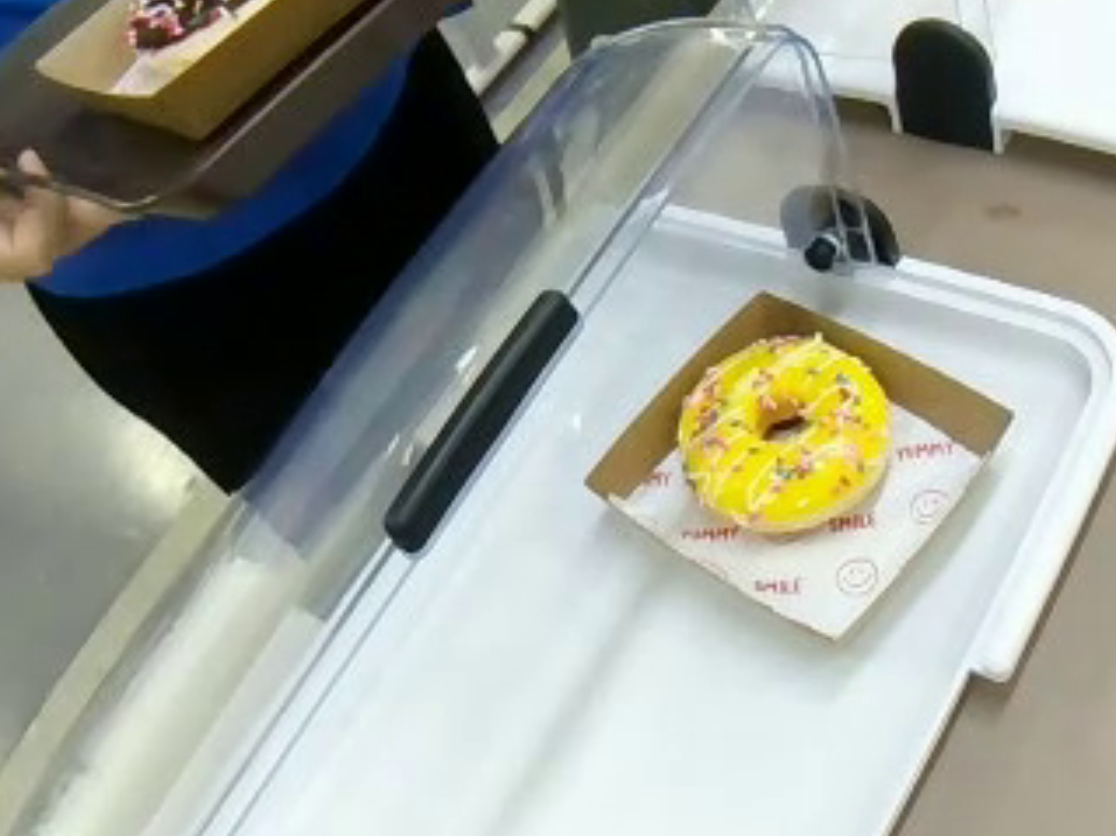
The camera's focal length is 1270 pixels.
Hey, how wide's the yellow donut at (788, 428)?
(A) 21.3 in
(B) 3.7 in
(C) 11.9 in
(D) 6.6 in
B
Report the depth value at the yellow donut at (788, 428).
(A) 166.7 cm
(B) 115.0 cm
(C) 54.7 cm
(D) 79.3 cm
C
